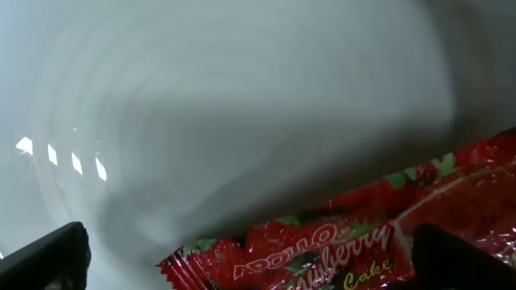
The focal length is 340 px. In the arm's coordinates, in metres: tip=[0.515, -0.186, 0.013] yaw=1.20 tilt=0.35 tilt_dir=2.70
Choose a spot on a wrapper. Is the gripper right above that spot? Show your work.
Wrapper: at (323, 256)
Where the gripper would land: (250, 236)
Offset right in the picture ≈ 0.020 m
Offset up in the picture ≈ -0.004 m
Picture right, in the arm's axes = (cos(yaw), sin(yaw)) = (cos(1.20), sin(1.20)) = (0.362, 0.932)
Picture up, in the arm's axes = (-sin(yaw), cos(yaw)) = (-0.932, 0.362)
Move = offset right × picture right + offset up × picture up = 0.020 × (0.362, 0.932) + (-0.004) × (-0.932, 0.362) = (0.011, 0.017) m
Goal = tip + move = (0.515, -0.186) + (0.011, 0.017) = (0.526, -0.169) m
Distance to move = √(0.011² + 0.017²) = 0.02025 m
Lined up (within 0.02 m)? 0.02025 ≥ 0.02, so no
